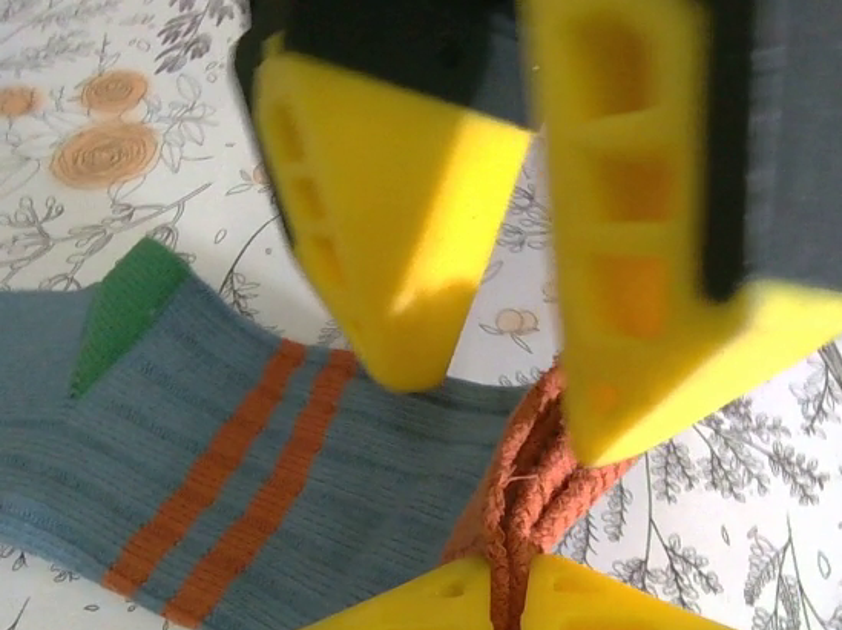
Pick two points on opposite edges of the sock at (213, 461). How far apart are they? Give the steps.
Physical size ≈ 8.0 cm
Endpoints: (154, 608), (266, 331)
Size in the image = √((266 − 154)² + (608 − 331)²) = 299 px
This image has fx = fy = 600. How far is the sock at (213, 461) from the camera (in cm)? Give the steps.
Depth = focal length × physical size ÷ size in the image = 600 × 8.0 ÷ 299 = 16.1 cm
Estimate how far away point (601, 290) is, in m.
0.070
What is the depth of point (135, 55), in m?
0.267
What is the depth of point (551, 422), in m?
0.100
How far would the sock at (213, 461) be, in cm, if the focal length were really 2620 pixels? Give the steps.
Depth = focal length × physical size ÷ size in the image = 2620 × 8.0 ÷ 299 = 70.1 cm
